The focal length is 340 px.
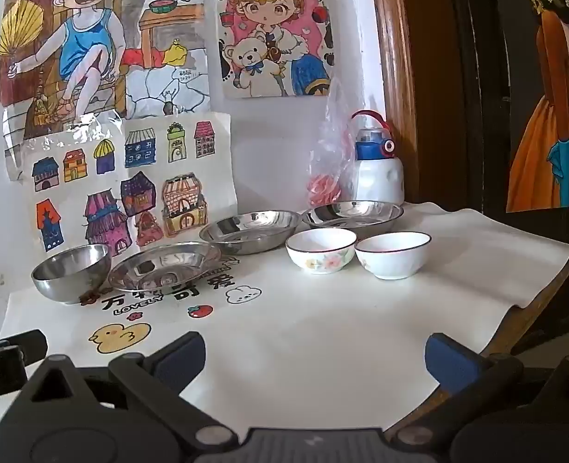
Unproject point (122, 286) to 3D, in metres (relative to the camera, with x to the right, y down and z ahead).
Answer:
(-0.211, 0.068, 0.406)

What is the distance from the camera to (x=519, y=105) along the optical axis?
72.4cm

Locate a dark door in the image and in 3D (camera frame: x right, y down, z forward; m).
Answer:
[557,69], at (0.791, -0.506, 0.697)

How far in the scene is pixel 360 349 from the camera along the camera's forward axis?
10.24 inches

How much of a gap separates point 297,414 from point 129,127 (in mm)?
499

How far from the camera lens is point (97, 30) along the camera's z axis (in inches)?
17.15

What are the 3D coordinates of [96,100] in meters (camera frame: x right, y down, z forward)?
(-0.309, -0.214, 0.470)

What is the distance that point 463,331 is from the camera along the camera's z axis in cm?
25.5

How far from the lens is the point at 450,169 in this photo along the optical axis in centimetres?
73.3

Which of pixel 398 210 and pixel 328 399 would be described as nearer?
pixel 328 399

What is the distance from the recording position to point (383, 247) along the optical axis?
0.399 metres

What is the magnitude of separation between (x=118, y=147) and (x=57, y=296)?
25.6cm

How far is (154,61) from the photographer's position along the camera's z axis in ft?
1.661

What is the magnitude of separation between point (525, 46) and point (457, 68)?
28.0 centimetres

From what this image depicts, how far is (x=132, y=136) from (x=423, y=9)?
2.113 feet

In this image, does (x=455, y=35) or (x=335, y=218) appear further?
(x=455, y=35)

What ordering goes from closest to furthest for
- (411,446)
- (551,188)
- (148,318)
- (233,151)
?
(411,446)
(148,318)
(233,151)
(551,188)

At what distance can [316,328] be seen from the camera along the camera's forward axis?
0.984 feet
